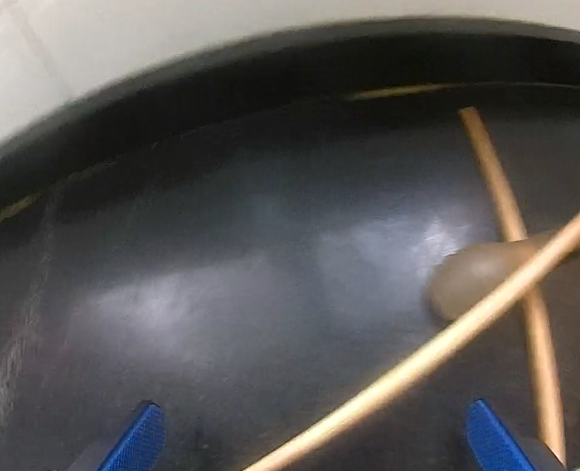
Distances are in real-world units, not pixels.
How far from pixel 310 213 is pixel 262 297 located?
0.140ft

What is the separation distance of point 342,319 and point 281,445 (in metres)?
0.051

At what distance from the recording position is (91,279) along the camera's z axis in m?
0.158

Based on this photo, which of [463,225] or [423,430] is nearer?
[423,430]

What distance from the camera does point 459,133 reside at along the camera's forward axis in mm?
179

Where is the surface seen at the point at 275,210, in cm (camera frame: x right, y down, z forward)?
(-0.6, -1.1, 16.4)

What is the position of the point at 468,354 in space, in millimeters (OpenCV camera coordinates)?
(66, 42, 122)

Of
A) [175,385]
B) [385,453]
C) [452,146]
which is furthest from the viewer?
[452,146]

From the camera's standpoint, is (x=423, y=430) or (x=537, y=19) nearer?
(x=423, y=430)

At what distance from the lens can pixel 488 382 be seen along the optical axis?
0.115 metres

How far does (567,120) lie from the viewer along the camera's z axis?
0.600 ft

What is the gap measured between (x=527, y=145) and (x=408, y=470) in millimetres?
174

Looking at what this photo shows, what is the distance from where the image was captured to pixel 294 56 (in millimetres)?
177

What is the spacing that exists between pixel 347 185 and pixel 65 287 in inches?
5.64

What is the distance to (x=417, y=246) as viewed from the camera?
14.7cm

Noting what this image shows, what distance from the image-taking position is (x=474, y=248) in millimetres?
138

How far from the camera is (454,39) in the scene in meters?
0.176

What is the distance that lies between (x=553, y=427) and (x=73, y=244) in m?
0.233

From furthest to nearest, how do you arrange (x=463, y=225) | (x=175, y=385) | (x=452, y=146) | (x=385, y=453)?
(x=452, y=146) > (x=463, y=225) > (x=175, y=385) > (x=385, y=453)

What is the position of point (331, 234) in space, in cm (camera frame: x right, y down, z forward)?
(1.7, 0.0, 15.4)

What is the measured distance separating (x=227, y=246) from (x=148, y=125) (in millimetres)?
89

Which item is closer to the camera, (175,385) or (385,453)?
(385,453)

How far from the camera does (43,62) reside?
14.7cm
